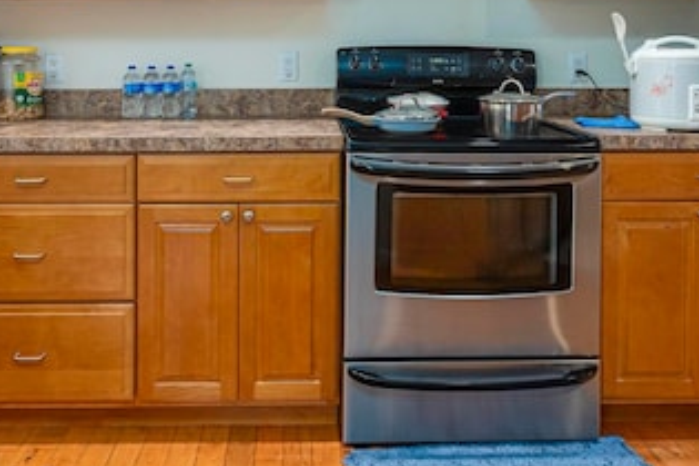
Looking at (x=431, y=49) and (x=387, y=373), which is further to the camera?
(x=431, y=49)

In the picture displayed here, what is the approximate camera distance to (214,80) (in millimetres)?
3693

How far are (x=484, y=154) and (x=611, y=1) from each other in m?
1.13

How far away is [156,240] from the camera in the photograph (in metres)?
3.03

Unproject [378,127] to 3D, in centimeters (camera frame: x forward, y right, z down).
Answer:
(325, 9, -33)

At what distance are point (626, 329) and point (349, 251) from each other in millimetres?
869

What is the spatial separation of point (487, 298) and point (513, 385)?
264 mm

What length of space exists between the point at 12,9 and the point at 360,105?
1.30 meters

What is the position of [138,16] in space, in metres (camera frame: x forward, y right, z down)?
(3.66, -0.76, -0.78)

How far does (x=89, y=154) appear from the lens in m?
2.98

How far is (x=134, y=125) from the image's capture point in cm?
335

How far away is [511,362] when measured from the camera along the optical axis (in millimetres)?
3057

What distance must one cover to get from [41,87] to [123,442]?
132cm

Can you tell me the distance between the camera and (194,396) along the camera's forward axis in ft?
10.1

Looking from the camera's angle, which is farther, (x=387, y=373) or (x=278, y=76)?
(x=278, y=76)

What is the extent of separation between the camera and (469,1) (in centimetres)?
369

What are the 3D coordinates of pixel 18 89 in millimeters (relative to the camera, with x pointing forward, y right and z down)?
(3547, -1148, -497)

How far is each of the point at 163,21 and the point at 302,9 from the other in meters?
0.50

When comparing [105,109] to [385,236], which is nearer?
[385,236]

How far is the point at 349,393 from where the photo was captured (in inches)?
120

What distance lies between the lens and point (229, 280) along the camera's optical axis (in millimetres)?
3044
